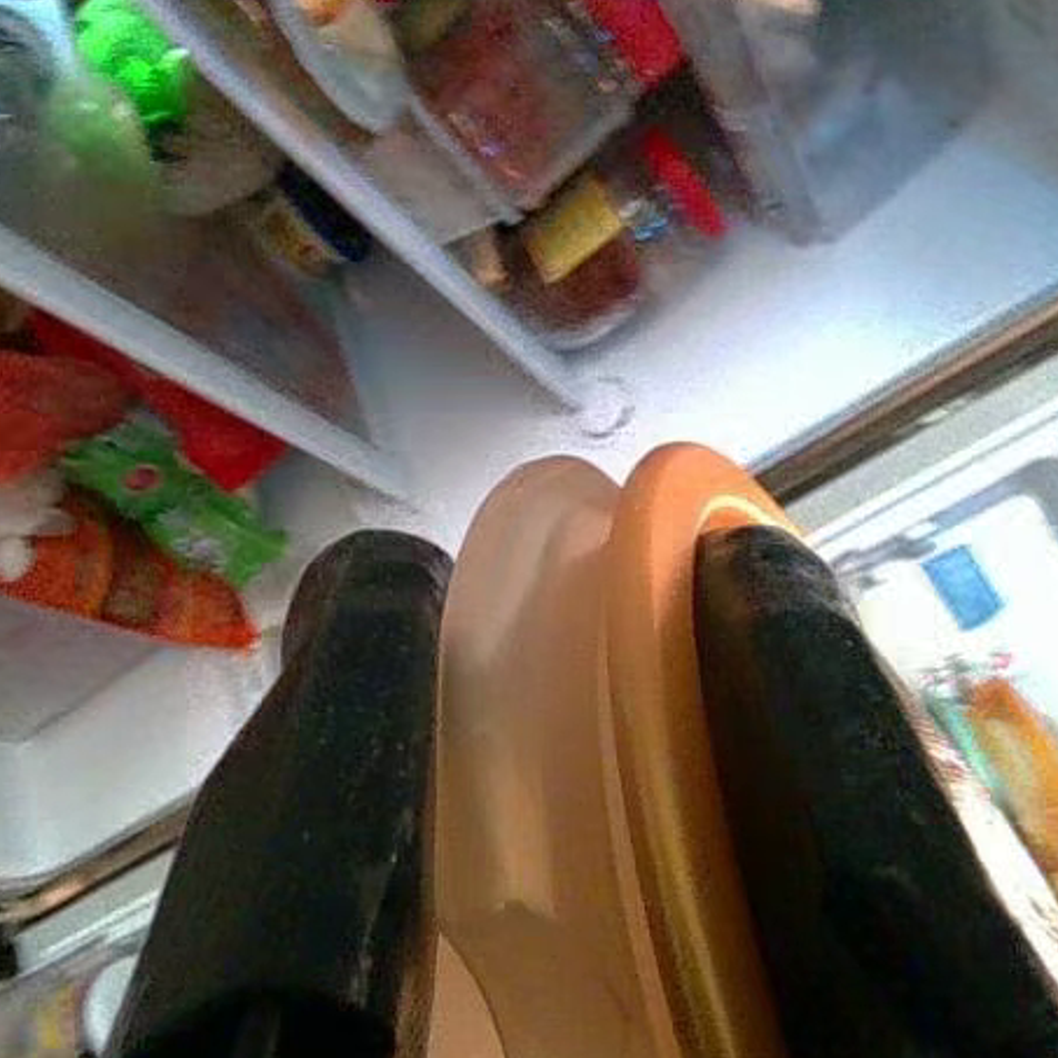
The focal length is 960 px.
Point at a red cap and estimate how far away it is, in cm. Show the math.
Location: (669, 164)
Endpoints: (647, 134), (721, 234)
Apparent size = sqrt((721 - 647)**2 + (234 - 134)**2) = 124 px
Real size ~ 7.8 cm
Depth = focal length * real size / apparent size = 960 * 7.8 / 124 = 60.4 cm
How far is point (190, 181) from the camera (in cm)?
57.5
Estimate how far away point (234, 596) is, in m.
0.76
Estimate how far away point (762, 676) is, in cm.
7.0
